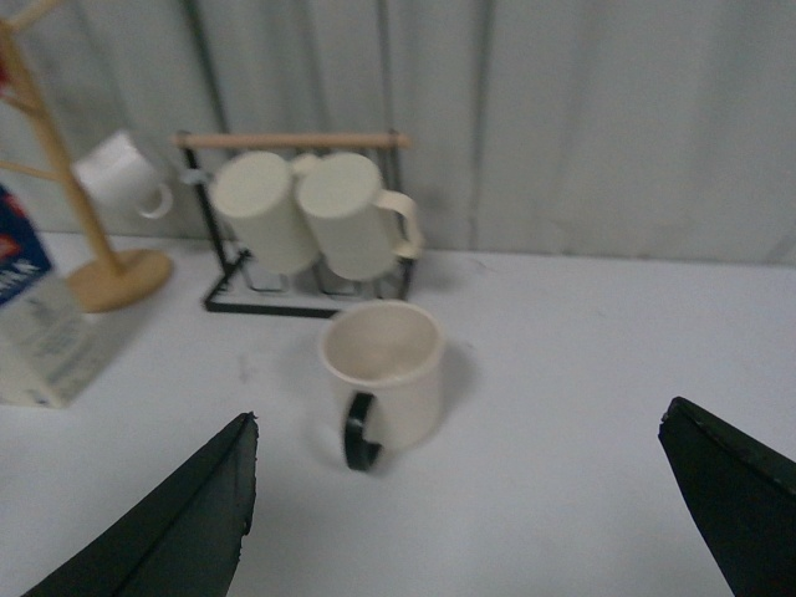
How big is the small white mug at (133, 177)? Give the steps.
Real span ≈ 8.8 cm
Endpoints: (100, 204), (162, 156)
Apparent span = √((162 - 100)² + (204 - 156)²) = 78 px
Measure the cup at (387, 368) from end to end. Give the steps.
Real span ≈ 12.1 cm
Endpoints: (371, 302), (407, 447)
Apparent span = √((407 - 371)² + (447 - 302)²) = 149 px
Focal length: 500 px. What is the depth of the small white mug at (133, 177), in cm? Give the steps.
Depth = focal length × real span / apparent span = 500 × 8.8 / 78 = 56.4 cm
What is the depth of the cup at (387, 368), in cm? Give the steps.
Depth = focal length × real span / apparent span = 500 × 12.1 / 149 = 40.6 cm
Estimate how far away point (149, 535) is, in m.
0.067
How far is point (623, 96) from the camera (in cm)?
46.8
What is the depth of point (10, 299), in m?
0.396
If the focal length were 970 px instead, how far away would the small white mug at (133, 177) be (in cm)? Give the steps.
Depth = focal length × real span / apparent span = 970 × 8.8 / 78 = 109.4 cm
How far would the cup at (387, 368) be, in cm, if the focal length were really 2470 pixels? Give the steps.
Depth = focal length × real span / apparent span = 2470 × 12.1 / 149 = 200.6 cm
